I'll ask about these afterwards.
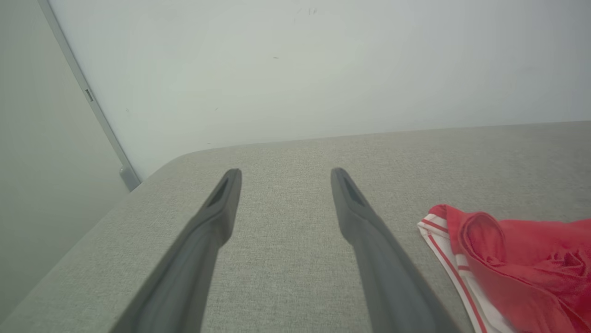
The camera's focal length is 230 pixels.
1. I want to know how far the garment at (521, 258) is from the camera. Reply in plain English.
Roughly 0.168 m from the viewpoint.
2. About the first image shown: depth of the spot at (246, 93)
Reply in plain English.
0.668 m.
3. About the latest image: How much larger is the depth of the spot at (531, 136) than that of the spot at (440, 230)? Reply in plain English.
Roughly 0.144 m farther from the camera.
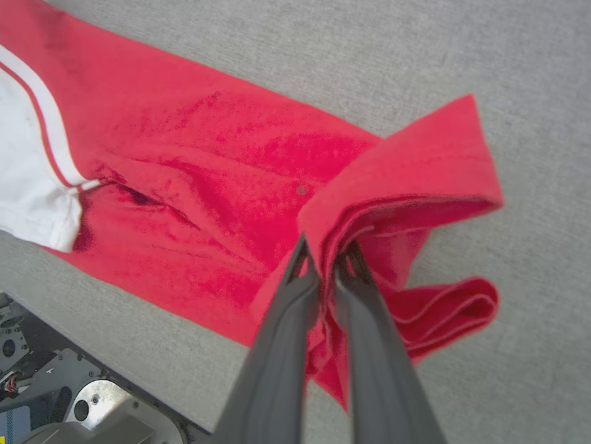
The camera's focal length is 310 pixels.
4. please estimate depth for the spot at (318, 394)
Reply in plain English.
I'd say 0.171 m.
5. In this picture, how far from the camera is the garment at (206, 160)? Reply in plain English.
It's about 0.187 m away.
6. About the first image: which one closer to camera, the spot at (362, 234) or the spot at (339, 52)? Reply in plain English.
The nearer one is the spot at (362, 234).
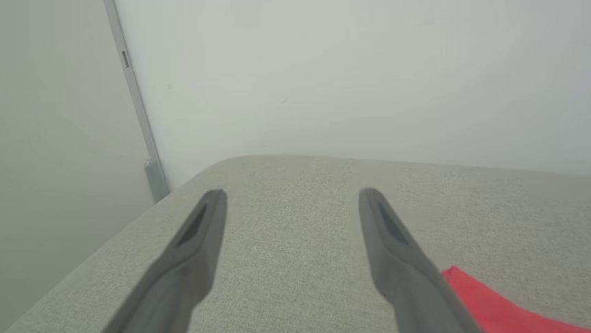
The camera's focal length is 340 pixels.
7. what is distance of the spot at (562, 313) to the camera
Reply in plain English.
Looks like 0.232 m.
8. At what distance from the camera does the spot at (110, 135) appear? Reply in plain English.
The spot at (110, 135) sits about 0.814 m away.
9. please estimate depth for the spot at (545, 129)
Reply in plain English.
The spot at (545, 129) sits about 0.584 m away.
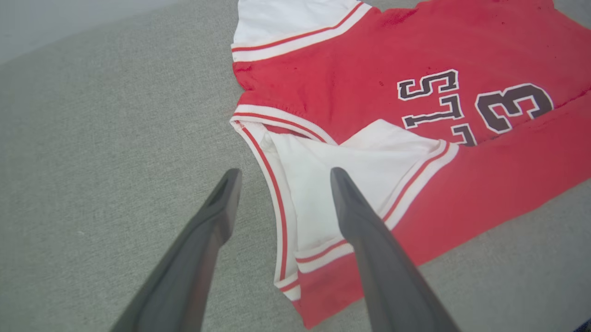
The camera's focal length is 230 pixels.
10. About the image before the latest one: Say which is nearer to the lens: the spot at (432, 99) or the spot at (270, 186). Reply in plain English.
Closer: the spot at (270, 186)
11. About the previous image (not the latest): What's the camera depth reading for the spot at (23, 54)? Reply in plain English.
The spot at (23, 54) sits about 0.609 m away.
